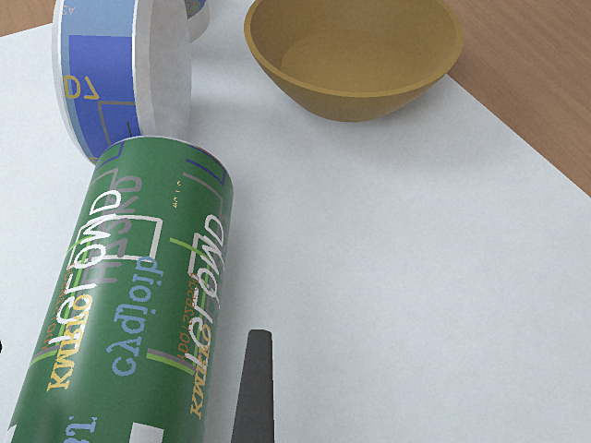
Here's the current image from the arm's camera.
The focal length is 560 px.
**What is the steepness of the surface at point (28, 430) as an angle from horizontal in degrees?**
29

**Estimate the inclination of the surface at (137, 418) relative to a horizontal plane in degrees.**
31

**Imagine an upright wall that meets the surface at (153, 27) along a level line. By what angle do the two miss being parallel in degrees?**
1

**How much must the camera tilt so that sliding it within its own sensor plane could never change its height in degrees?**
38

